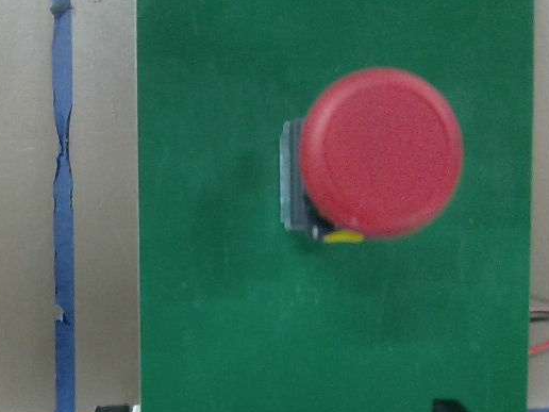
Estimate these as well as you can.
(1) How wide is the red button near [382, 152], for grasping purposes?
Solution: 1.7 inches
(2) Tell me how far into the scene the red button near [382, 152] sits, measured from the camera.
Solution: 5.2 inches
